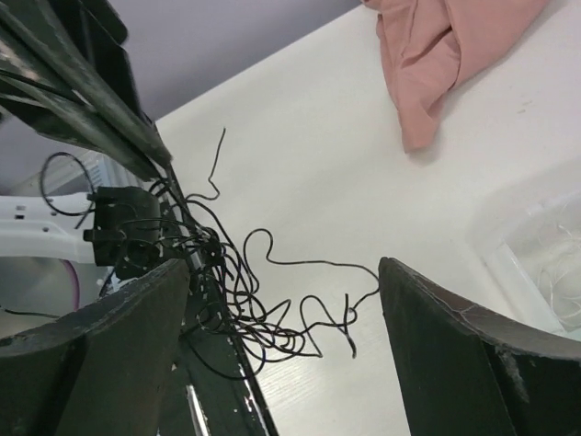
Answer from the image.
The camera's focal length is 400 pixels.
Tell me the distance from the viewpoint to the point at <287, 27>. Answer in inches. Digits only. 27.7
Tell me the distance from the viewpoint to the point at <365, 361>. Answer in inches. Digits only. 16.5
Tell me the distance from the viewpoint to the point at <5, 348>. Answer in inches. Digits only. 2.6
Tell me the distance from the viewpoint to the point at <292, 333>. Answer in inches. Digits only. 17.8
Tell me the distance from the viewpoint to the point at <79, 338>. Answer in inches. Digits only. 2.9
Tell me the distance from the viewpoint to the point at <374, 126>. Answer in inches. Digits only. 21.9
